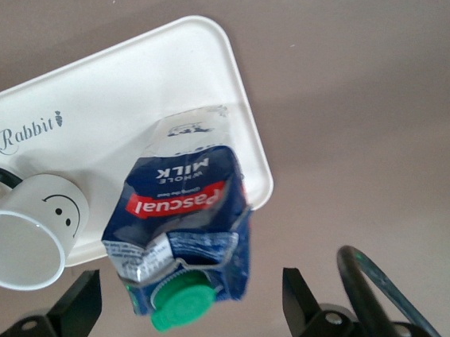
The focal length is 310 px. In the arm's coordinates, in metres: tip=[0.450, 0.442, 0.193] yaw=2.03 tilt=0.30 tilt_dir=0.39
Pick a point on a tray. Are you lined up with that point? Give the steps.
Tray: at (78, 122)
Going straight down, the gripper lands at: (191, 273)
Offset right in the picture ≈ -0.130 m
Offset up in the picture ≈ 0.030 m
Picture right, in the arm's axes = (cos(yaw), sin(yaw)) = (cos(2.03), sin(2.03)) = (-0.443, 0.896)
Picture up, in the arm's axes = (-sin(yaw), cos(yaw)) = (-0.896, -0.443)
Move = offset right * picture right + offset up * picture up = -0.130 * (-0.443, 0.896) + 0.030 * (-0.896, -0.443) = (0.031, -0.130) m
New position = tip + move = (0.450, 0.442) + (0.031, -0.130) = (0.481, 0.312) m
Length of the move = sqrt(0.031^2 + (-0.130)^2) = 0.134 m
Lined up (within 0.02 m)? 0.134 >= 0.02, so no
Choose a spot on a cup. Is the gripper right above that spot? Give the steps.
Cup: at (17, 242)
Going straight down, the gripper lands at: (191, 273)
Offset right in the picture ≈ -0.191 m
Offset up in the picture ≈ -0.080 m (as if seen from straight overhead; perspective puts the point's pixel above the landing spot)
Picture right, in the arm's axes = (cos(yaw), sin(yaw)) = (cos(2.03), sin(2.03)) = (-0.443, 0.896)
Picture up, in the arm's axes = (-sin(yaw), cos(yaw)) = (-0.896, -0.443)
Move = offset right * picture right + offset up * picture up = -0.191 * (-0.443, 0.896) + (-0.080) * (-0.896, -0.443) = (0.156, -0.136) m
New position = tip + move = (0.450, 0.442) + (0.156, -0.136) = (0.606, 0.306) m
Length of the move = sqrt(0.156^2 + (-0.136)^2) = 0.207 m
Lined up (within 0.02 m)? 0.207 >= 0.02, so no
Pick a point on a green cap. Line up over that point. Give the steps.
Green cap: at (186, 297)
Going straight down, the gripper lands at: (191, 273)
Offset right in the picture ≈ 0.000 m
Offset up in the picture ≈ 0.007 m (as if seen from straight overhead; perspective puts the point's pixel below the landing spot)
Picture right, in the arm's axes = (cos(yaw), sin(yaw)) = (cos(2.03), sin(2.03)) = (-0.443, 0.896)
Picture up, in the arm's axes = (-sin(yaw), cos(yaw)) = (-0.896, -0.443)
Move = offset right * picture right + offset up * picture up = 0.000 * (-0.443, 0.896) + 0.007 * (-0.896, -0.443) = (-0.006, -0.003) m
New position = tip + move = (0.450, 0.442) + (-0.006, -0.003) = (0.444, 0.439) m
Length of the move = sqrt((-0.006)^2 + (-0.003)^2) = 0.007 m
Already lined up (within 0.02 m)? 0.007 < 0.02, so yes
